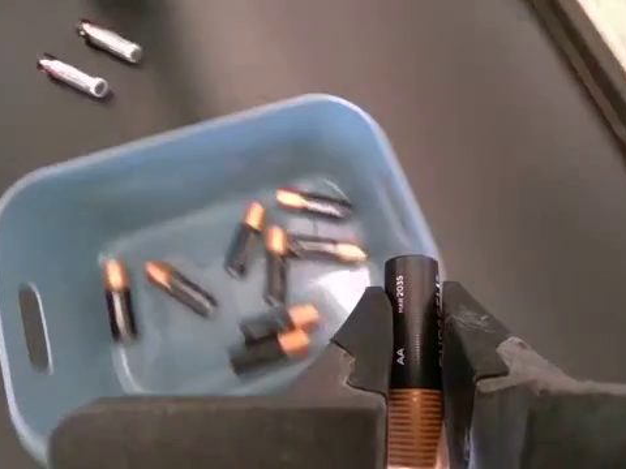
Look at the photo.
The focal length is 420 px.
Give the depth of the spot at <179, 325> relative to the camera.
28.4 centimetres.
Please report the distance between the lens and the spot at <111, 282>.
28.1 centimetres.
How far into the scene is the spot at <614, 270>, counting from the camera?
29.3 centimetres.
